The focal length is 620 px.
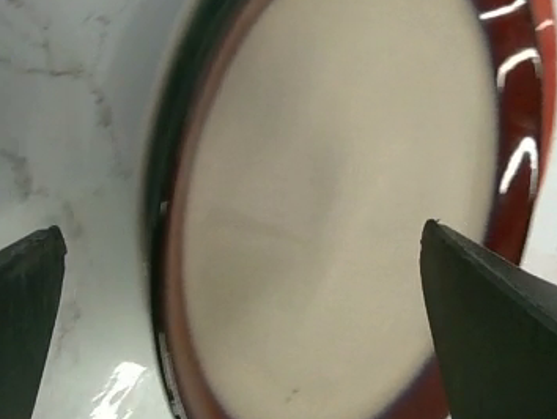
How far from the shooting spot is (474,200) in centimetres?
28.2

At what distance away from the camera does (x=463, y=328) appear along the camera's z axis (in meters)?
0.12

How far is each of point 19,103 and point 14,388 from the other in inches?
2.82

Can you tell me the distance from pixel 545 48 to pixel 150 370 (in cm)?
21.1

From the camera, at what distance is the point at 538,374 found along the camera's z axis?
3.66 inches

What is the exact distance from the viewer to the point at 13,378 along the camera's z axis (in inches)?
4.62

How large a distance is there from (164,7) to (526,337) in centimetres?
12.9

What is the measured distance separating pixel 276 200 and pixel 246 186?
0.58 inches

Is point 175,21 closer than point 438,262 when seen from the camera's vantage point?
No

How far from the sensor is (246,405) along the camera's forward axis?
0.21 m

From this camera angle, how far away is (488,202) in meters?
0.29

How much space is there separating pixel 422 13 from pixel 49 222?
0.15 meters

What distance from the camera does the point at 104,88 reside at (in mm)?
167

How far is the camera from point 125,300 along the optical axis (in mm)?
191

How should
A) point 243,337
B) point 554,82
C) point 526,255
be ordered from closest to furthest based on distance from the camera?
point 243,337 < point 554,82 < point 526,255

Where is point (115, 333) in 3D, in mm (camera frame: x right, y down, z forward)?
(-51, 38, 192)

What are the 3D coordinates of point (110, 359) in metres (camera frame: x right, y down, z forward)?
(-0.052, 0.047, 0.193)

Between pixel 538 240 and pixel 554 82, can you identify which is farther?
pixel 538 240

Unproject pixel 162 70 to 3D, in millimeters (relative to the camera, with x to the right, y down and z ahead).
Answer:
(-34, -41, 177)

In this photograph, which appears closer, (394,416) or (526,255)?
(394,416)

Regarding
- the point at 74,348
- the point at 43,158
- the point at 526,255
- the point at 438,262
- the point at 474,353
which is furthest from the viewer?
the point at 526,255

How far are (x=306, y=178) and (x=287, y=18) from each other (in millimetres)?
55

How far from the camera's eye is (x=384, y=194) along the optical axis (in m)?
0.24
